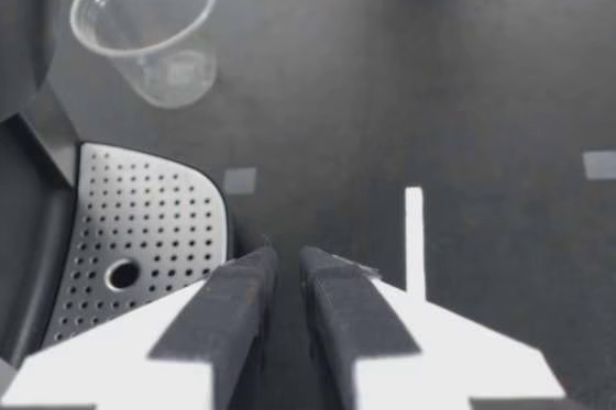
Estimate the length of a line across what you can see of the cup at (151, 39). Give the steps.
True size ~ 8.7 cm
Opposite edges: (77, 39), (211, 39)
Apparent size = 211 - 77 = 134 px
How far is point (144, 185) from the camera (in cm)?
43.5
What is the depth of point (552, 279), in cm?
38.1
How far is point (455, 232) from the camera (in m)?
0.41
